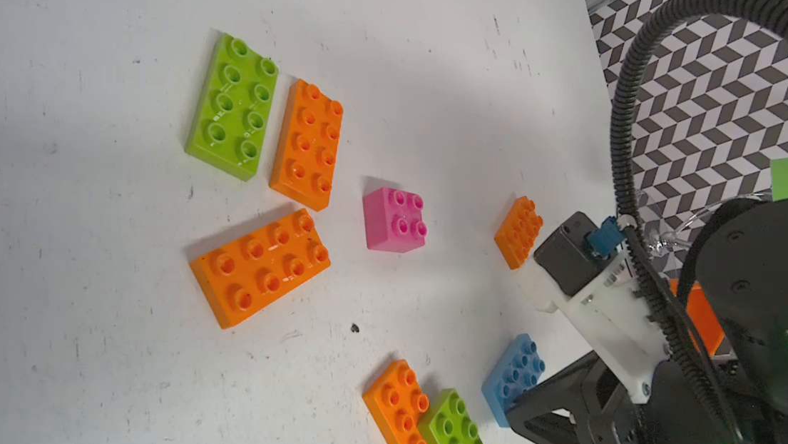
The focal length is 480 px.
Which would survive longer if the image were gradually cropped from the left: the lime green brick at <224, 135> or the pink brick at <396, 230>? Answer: The pink brick
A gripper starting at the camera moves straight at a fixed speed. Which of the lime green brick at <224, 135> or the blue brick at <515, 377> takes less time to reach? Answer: The lime green brick
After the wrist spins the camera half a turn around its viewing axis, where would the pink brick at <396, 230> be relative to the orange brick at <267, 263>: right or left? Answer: Left
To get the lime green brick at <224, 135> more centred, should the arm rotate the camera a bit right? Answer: No
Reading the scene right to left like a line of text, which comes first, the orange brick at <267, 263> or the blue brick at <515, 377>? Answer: The blue brick
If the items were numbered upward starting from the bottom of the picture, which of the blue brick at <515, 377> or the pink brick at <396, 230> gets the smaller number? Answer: The blue brick
